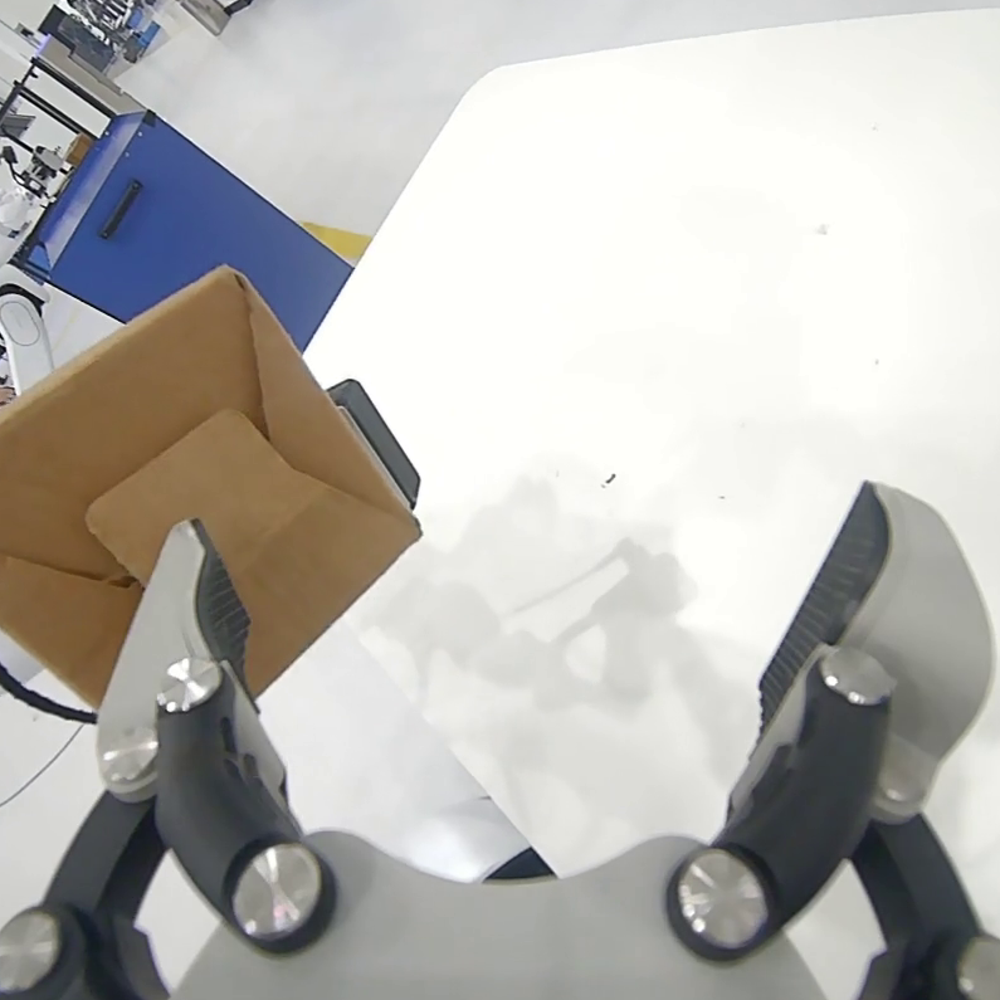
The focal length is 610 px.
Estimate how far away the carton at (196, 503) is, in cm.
13.3
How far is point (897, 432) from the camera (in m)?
0.32
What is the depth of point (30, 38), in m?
4.82
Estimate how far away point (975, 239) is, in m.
0.33
